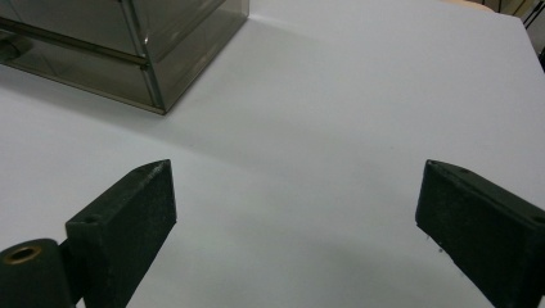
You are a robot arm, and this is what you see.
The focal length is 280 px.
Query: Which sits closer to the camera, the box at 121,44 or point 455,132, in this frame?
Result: The box at 121,44, it seems.
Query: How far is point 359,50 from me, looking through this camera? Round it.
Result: 22 cm from the camera.
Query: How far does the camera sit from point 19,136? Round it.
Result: 15 cm, roughly.
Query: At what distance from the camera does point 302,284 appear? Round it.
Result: I'd say 12 cm.
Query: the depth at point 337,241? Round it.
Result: Its depth is about 13 cm.
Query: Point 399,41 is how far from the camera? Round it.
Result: Depth: 24 cm.
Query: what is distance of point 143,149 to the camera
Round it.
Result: I'd estimate 15 cm.
